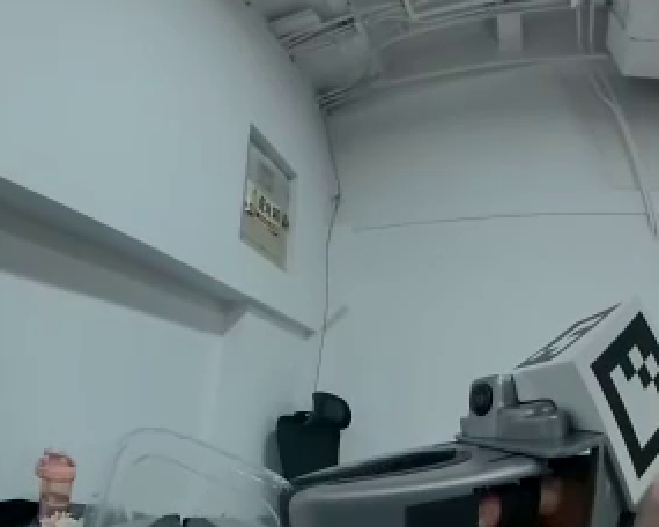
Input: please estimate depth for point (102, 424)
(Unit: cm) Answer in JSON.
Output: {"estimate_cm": 75.9}
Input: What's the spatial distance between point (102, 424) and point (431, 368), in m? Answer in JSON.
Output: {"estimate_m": 1.473}
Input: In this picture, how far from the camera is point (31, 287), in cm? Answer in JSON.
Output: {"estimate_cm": 62.4}
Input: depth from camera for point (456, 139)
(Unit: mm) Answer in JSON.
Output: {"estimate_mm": 2107}
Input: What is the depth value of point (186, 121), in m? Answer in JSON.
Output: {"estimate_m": 1.063}
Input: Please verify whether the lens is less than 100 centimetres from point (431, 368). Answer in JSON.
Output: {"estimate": false}
